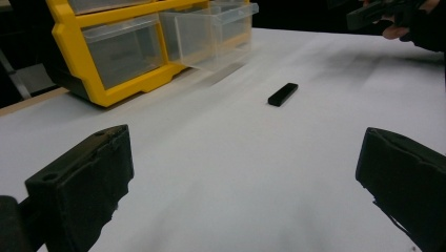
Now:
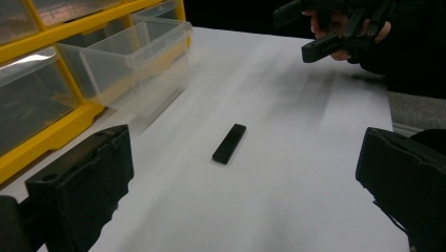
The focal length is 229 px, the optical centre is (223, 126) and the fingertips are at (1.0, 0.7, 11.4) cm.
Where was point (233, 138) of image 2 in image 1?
[286, 90]
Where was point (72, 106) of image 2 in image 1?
[158, 64]
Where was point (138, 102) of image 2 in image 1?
[213, 65]
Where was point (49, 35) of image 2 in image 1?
[156, 5]
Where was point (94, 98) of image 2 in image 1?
[176, 60]
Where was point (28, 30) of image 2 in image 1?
[143, 0]
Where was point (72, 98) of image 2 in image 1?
[159, 58]
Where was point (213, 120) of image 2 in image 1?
[269, 81]
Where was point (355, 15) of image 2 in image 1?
out of view
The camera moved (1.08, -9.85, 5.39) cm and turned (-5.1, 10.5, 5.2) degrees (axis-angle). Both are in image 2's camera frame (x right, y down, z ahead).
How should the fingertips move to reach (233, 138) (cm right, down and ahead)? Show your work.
Match in image 1: (286, 90)
Lens distortion: small
With the camera's turn undone = (286, 90) rotated by (5.1, -10.5, -5.2) degrees = (239, 67)
Parallax in y = 67 - 138 = -71 px
Pixels from centre = 67 - 126 = -59 px
Depth = (focal length * move down - pixels from centre * move ahead) / parallax = (229 * (-9.85) - (-59) * 5.39) / (-71) = (-2255.65 - (-318.01)) / (-71) = -1937.64 / (-71) = 27.3 cm
Right of the camera = (x - centre x) * depth / focal length = (233 - 223) * 27.3 / 229 = 1.2 cm
Down from the camera = (y - centre y) * depth / focal length = (138 - 126) * 27.3 / 229 = 1.4 cm
From the fingertips = (right, down, depth) - fingertips = (1.2, 1.4, 27.3) - (1.0, 0.7, 11.4) = (0.2, 0.7, 15.9) cm
Would the fingertips close on that exact spot? no
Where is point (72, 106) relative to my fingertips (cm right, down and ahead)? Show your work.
Match in image 1: (158, 64)
Lens distortion: small
With the camera's turn undone = (158, 64) rotated by (5.1, -10.5, -5.2) degrees = (100, 45)
Parallax in y = 45 - 106 = -61 px
Pixels from centre = 45 - 126 = -81 px
Depth = (focal length * move down - pixels from centre * move ahead) / parallax = (229 * (-9.85) - (-81) * 5.39) / (-61) = (-2255.65 - (-436.59)) / (-61) = -1819.06 / (-61) = 29.8 cm
Right of the camera ≈ -19.8 cm
Down from the camera ≈ -2.6 cm
From the fingertips = (right, down, depth) - fingertips = (-19.8, -2.6, 29.8) - (1.0, 0.7, 11.4) = (-20.8, -3.3, 18.4) cm
Would the fingertips close on that exact spot? no
